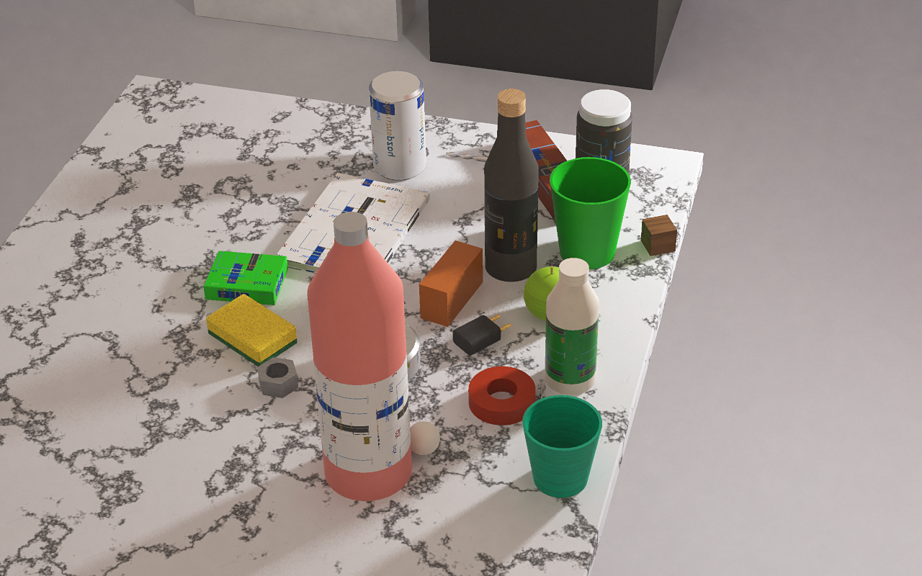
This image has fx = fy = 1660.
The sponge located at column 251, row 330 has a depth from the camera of 5.9 feet.
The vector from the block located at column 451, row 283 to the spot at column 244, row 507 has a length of 1.2 feet.
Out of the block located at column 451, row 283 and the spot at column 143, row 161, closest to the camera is the block located at column 451, row 283.
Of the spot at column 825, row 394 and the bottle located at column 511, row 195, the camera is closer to the bottle located at column 511, row 195.
